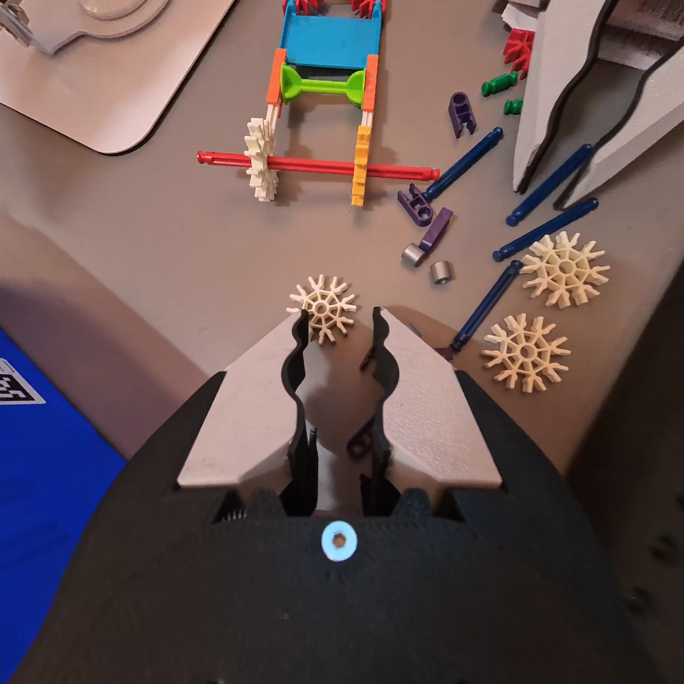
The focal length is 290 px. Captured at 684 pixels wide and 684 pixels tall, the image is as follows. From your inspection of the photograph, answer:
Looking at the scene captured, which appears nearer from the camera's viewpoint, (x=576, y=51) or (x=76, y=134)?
(x=576, y=51)

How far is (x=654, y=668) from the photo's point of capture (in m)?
0.040

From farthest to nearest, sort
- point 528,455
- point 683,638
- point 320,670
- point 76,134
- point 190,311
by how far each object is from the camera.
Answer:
point 76,134 → point 190,311 → point 683,638 → point 528,455 → point 320,670

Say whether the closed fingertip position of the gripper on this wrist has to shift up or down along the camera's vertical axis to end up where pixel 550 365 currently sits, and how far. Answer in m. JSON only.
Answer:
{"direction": "down", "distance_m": 0.027}

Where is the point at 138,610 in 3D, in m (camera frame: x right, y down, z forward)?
(-0.030, 0.039, 0.042)

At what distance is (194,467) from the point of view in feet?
0.213

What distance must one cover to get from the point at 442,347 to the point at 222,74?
0.750 feet

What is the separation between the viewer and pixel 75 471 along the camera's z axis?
0.428 feet

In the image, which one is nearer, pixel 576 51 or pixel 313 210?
pixel 576 51

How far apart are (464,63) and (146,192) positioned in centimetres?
21.1

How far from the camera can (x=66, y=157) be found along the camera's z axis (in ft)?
0.653

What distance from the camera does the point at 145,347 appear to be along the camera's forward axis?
0.170 m

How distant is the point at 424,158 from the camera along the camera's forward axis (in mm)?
164

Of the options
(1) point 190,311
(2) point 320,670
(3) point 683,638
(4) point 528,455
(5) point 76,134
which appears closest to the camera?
(2) point 320,670

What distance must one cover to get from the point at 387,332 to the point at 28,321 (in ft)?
0.755

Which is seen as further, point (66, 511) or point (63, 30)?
point (63, 30)

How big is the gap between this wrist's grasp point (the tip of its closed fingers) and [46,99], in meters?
0.268

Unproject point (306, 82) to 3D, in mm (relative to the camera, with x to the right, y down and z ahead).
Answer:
(-20, -147, 163)

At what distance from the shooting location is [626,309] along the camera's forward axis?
0.139m

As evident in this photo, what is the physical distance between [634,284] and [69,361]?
31.4 cm

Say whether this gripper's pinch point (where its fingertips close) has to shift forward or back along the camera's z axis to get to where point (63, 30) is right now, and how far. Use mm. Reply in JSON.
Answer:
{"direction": "forward", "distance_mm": 54}

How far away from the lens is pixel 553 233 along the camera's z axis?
14.9 centimetres

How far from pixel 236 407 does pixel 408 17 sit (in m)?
0.251

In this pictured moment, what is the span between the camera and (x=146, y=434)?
6.40 inches

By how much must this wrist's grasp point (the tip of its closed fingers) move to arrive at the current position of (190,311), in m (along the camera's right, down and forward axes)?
(-0.090, -0.003, 0.019)

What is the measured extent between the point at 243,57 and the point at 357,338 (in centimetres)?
20.5

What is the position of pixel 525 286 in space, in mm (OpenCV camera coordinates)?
(92, -28, 145)
